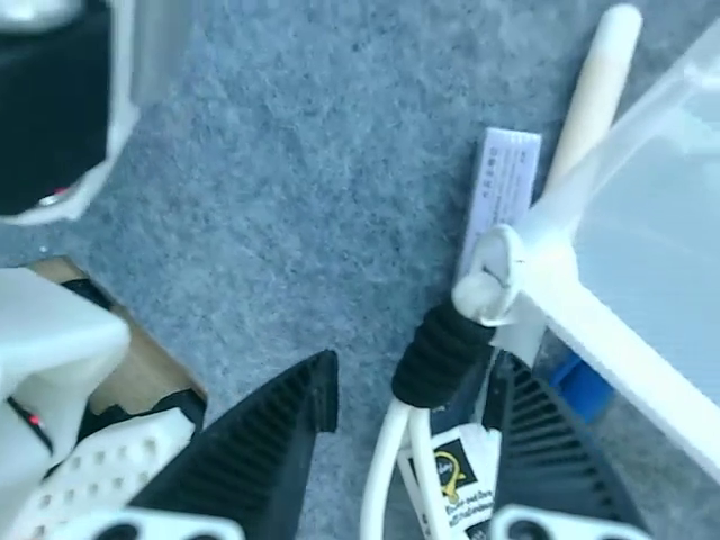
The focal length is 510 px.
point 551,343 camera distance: 15 centimeters.
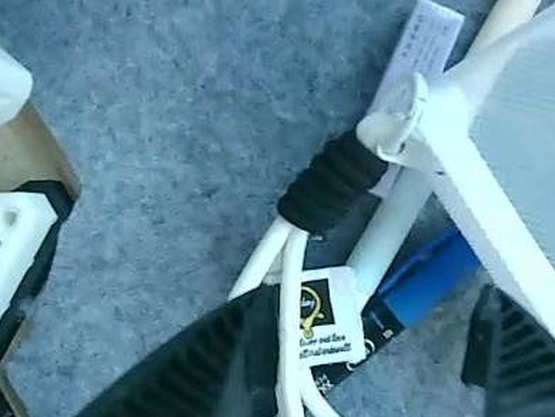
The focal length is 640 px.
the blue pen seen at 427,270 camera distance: 19 centimeters.
